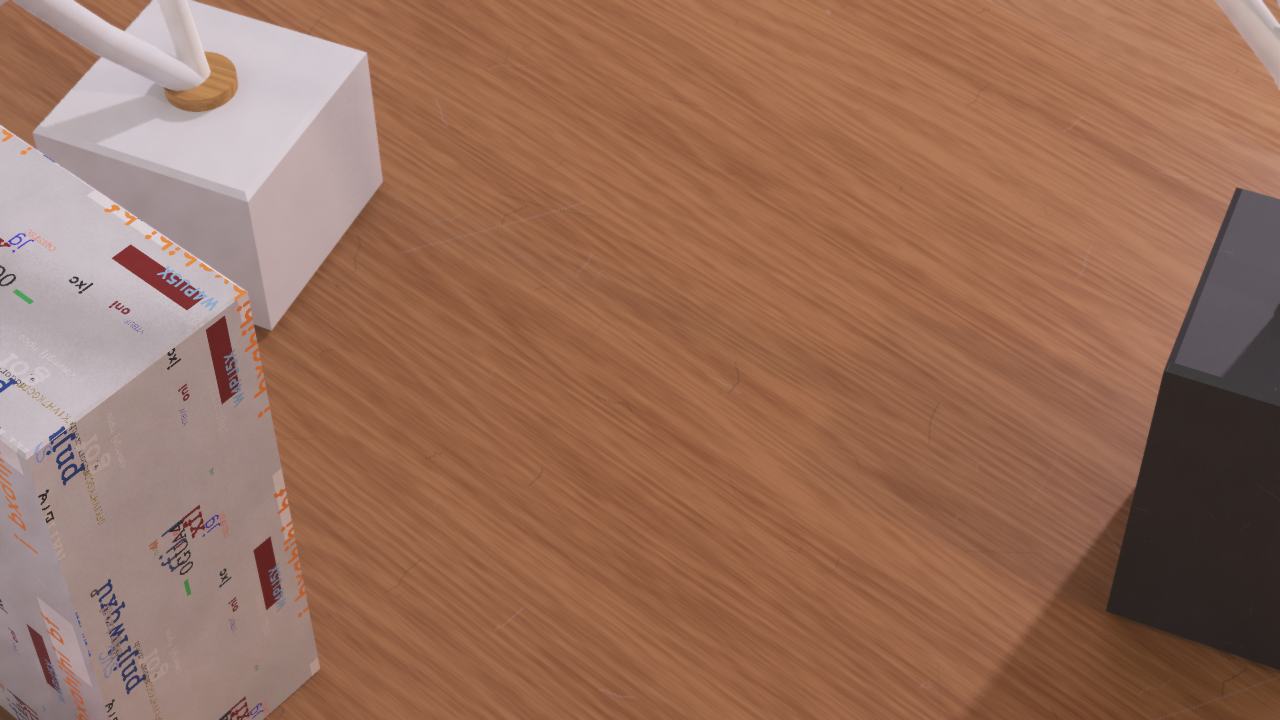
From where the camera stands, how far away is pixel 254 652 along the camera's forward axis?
0.654m

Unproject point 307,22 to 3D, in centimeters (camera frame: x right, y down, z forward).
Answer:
(-12.7, -12.9, 88.7)

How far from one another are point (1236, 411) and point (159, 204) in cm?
34.9

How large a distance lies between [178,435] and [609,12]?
36.4 cm

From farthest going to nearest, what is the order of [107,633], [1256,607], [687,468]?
[687,468] → [1256,607] → [107,633]

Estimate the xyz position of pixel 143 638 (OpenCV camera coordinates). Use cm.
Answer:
(-12.9, 7.3, 60.7)

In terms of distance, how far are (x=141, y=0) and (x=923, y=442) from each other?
36.1 cm

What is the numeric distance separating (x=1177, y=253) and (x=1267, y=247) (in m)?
0.157

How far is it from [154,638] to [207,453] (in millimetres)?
57

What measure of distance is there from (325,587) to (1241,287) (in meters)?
0.285

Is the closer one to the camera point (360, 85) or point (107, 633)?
point (107, 633)

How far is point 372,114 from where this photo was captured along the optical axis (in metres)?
0.800

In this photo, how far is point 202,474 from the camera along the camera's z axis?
591 millimetres

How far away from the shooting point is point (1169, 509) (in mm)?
655

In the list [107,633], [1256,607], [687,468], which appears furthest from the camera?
[687,468]

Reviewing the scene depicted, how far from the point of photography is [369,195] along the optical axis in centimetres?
81.8

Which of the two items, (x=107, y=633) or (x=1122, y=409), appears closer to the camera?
(x=107, y=633)

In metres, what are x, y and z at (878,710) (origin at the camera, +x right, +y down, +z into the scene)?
(0.069, 0.102, 0.678)

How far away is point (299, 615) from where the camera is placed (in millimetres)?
664

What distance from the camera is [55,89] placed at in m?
0.862

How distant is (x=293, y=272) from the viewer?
780 millimetres

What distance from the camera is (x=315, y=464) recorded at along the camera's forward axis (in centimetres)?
74.1
